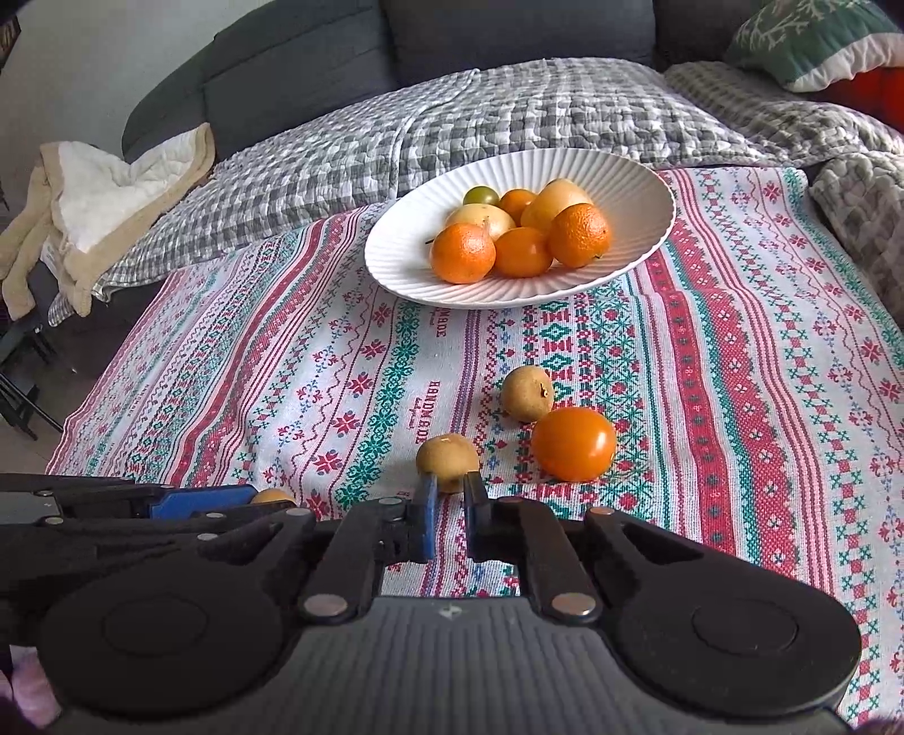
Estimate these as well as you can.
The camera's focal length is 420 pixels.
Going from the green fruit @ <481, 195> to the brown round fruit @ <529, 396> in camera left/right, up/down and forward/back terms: 1.1 cm to the right, 14.4 cm down and 10.3 cm back.
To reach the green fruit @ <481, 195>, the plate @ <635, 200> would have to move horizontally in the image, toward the left.
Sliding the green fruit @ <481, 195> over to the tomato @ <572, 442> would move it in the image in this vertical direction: down.
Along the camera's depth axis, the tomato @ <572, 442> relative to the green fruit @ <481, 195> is closer.
